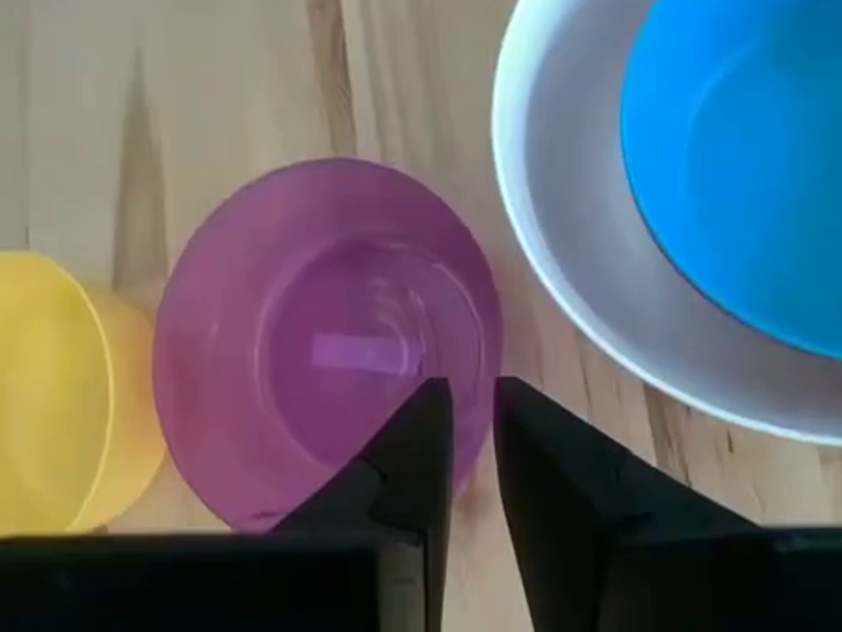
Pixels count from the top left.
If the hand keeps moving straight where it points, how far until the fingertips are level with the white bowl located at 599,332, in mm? 34 mm
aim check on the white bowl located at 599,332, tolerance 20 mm no
